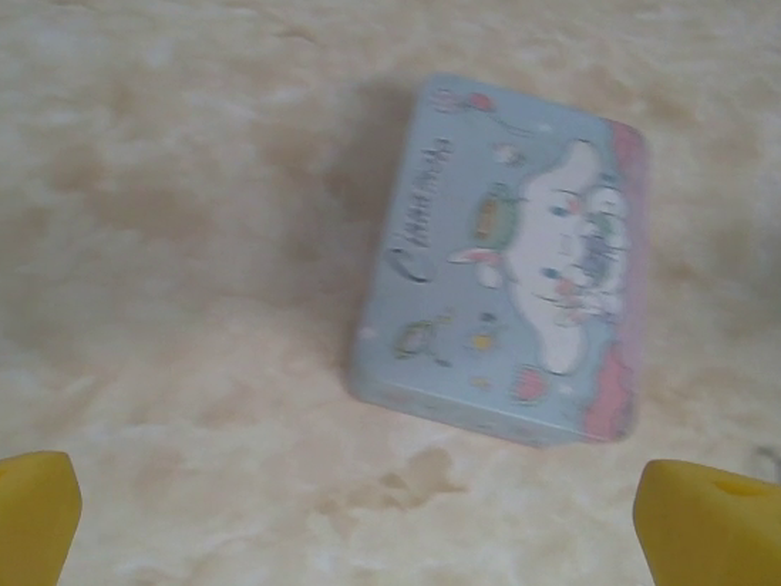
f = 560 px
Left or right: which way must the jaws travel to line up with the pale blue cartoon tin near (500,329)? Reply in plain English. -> Relative to the gripper, the pale blue cartoon tin is on the right.
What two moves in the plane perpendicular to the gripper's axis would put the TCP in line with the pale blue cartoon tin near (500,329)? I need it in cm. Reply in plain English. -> The in-plane displacement from the gripper axis to the pale blue cartoon tin near (500,329) amounts to 6.5 centimetres to the right and 6.0 centimetres down.
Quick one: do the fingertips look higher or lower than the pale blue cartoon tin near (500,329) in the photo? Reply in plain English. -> In the photo, the fingertips appear lower than the pale blue cartoon tin near (500,329).
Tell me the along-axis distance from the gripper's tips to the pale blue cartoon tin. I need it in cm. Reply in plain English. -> The fingertips would come level with the pale blue cartoon tin after a forward move of 15.2 centimetres.
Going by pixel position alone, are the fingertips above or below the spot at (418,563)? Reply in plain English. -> The fingertips appear above the spot at (418,563) in the picture.
